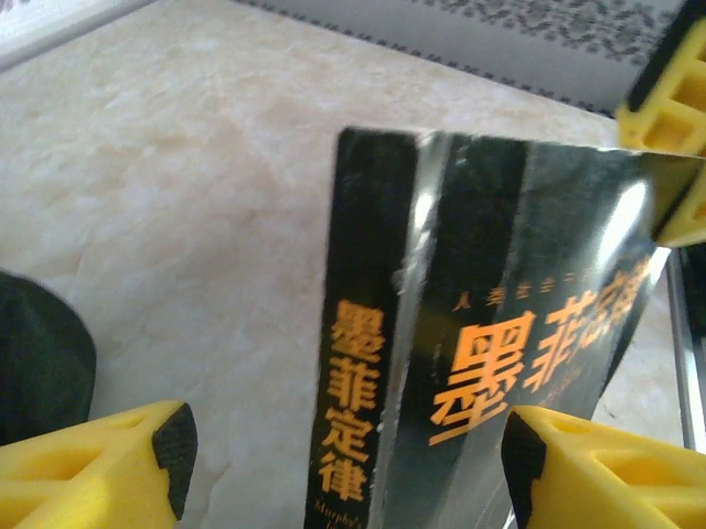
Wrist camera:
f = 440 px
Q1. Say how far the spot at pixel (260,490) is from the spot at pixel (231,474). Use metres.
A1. 0.020 metres

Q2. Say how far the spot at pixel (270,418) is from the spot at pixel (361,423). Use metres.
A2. 0.214 metres

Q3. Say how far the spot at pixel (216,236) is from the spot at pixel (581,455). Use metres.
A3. 0.327 metres

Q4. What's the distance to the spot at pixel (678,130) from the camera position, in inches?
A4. 5.1 inches

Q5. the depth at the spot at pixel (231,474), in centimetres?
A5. 24.6 centimetres

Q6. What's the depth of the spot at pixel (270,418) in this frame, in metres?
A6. 0.269 metres

